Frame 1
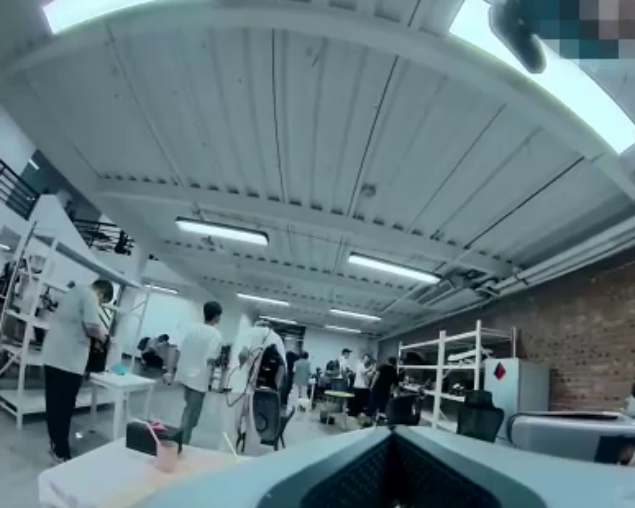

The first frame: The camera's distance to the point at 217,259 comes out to 4.80 m.
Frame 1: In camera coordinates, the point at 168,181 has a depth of 3.00 m.
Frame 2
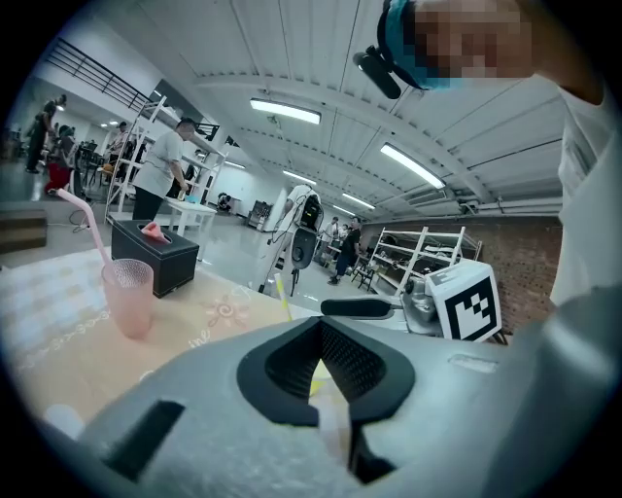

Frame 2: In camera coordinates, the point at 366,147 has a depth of 2.49 m.
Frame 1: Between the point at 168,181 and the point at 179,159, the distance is 0.52 m.
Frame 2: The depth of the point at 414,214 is 3.91 m.
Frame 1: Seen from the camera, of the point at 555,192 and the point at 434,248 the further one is the point at 434,248.
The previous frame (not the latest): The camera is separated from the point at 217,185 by 2.93 m.
